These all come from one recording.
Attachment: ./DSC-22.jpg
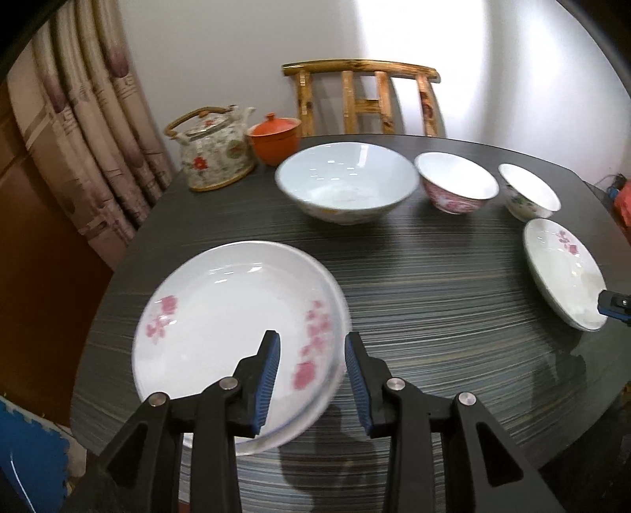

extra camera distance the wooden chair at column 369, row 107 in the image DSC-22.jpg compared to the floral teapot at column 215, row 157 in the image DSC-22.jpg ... 173 mm.
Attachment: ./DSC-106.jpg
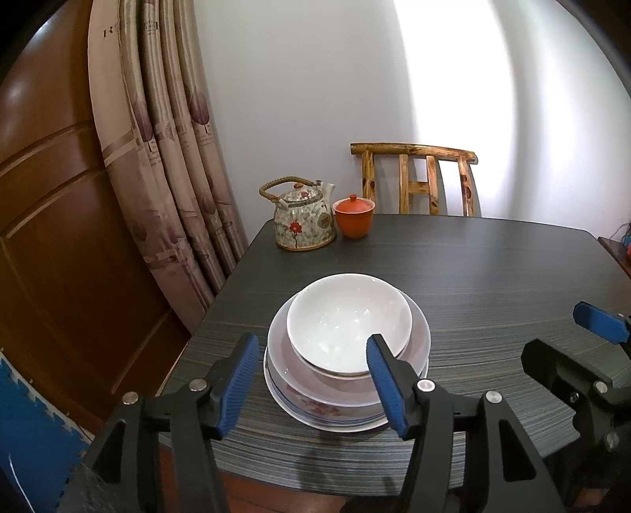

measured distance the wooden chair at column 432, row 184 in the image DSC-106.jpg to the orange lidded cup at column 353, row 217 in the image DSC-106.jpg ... 365 mm.
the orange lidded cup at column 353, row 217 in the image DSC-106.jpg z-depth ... 462 mm.
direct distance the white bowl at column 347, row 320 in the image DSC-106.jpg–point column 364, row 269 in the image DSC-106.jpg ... 216 mm.
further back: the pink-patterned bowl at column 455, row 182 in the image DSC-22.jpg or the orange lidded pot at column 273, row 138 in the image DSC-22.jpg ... The orange lidded pot.
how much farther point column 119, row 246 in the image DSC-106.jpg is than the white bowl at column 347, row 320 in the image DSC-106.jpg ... 392 mm.
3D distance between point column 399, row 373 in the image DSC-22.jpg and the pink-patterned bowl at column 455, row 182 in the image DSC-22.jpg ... 263 mm.
